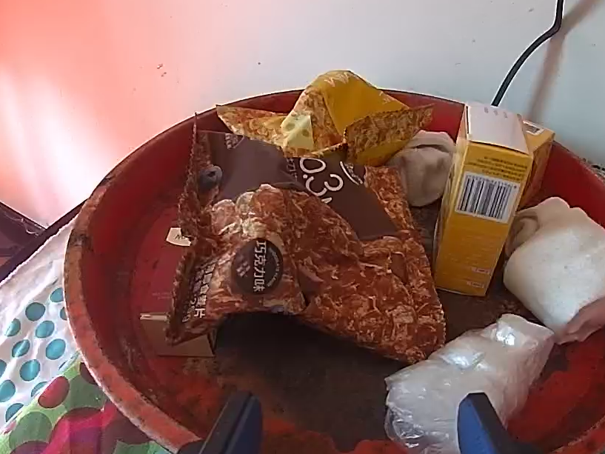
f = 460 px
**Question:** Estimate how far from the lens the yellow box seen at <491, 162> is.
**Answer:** It's 18.3 centimetres away.

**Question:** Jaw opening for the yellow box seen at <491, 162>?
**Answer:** Somewhere near 3.3 centimetres.

